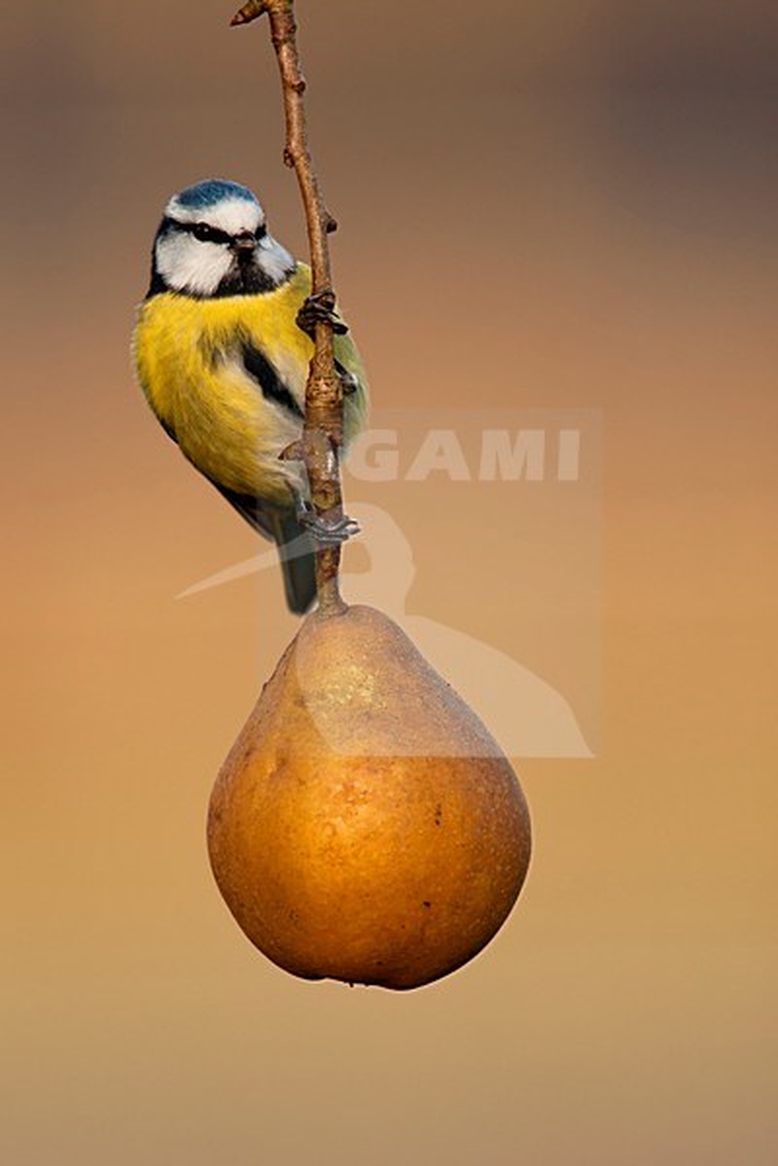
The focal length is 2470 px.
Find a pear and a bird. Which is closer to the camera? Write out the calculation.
Pear: pixel (364, 813), depth ≈ 52.5 cm
Bird: pixel (242, 366), depth ≈ 61.5 cm
Depths: 52.5 < 61.5
Closer: pear
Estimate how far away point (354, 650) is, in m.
0.55
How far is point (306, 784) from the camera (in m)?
0.53
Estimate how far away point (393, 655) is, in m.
0.56
